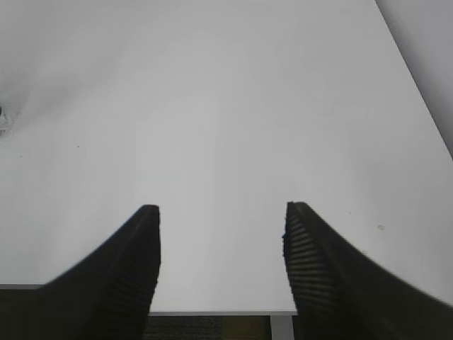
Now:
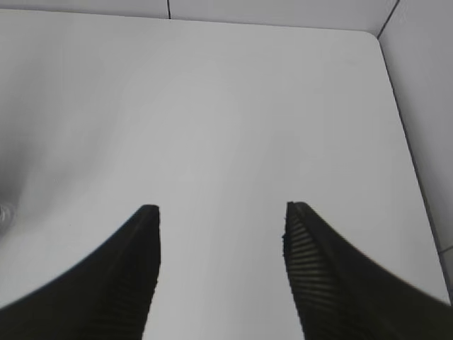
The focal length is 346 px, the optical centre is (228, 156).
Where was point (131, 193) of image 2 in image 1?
[136, 118]
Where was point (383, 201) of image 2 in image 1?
[391, 121]
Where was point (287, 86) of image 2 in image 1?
[286, 32]
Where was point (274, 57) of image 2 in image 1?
[272, 11]
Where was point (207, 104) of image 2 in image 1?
[209, 47]
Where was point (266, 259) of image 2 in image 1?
[276, 172]
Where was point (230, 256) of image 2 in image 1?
[239, 169]
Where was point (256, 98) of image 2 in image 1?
[257, 42]
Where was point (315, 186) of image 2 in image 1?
[321, 111]
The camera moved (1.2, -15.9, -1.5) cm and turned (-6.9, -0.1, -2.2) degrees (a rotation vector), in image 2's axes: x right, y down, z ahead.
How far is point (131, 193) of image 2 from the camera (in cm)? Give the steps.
Match in image 1: (136, 118)
Lens distortion: small
With the camera's turn undone = (136, 118) rotated by (6.9, 0.1, 2.2) degrees = (137, 71)
Shift in y = 71 - 193 = -122 px
Pixels from centre = 71 - 156 = -85 px
Depth = (focal length * move down - pixels from centre * move ahead) / shift = (346 * (-15.9) - (-85) * (-1.5)) / (-122) = (-5501.4 - 127.5) / (-122) = -5628.9 / (-122) = 46.1 cm
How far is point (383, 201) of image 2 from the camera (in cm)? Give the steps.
Match in image 1: (391, 121)
Lens distortion: small
With the camera's turn undone = (391, 121) rotated by (6.9, 0.1, 2.2) degrees = (397, 85)
Shift in y = 85 - 201 = -116 px
Pixels from centre = 85 - 156 = -71 px
Depth = (focal length * move down - pixels from centre * move ahead) / shift = (346 * (-15.9) - (-71) * (-1.5)) / (-116) = (-5501.4 - 106.5) / (-116) = -5607.9 / (-116) = 48.3 cm
